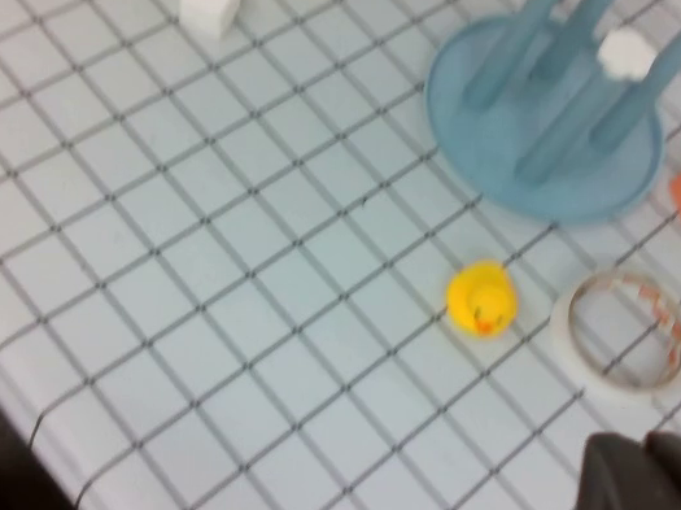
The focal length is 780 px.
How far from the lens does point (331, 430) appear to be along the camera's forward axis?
468 mm

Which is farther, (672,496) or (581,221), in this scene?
(581,221)

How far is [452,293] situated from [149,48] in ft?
0.88

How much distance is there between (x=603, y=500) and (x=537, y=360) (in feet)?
1.40

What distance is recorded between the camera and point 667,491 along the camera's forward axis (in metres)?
0.09

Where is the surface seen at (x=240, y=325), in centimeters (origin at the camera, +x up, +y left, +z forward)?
(-4.3, 6.2, 48.2)

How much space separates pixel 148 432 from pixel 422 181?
0.817 feet

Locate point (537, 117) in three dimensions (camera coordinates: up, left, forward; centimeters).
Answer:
(10.2, -14.5, 58.8)

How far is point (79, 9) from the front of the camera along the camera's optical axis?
550mm

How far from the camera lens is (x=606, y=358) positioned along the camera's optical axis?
1.724ft

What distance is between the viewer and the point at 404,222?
533 millimetres

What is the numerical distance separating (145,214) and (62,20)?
0.520 feet

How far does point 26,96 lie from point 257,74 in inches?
6.10

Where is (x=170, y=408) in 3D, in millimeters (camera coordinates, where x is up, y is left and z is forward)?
(-90, 99, 454)

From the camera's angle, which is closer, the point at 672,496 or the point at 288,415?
the point at 672,496

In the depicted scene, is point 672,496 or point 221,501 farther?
point 221,501

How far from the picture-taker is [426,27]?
1.977 ft

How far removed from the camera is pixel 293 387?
47.3 centimetres

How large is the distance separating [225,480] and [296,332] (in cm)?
9.9

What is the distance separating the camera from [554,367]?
51.4 cm

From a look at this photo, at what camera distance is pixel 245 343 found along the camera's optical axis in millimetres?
478
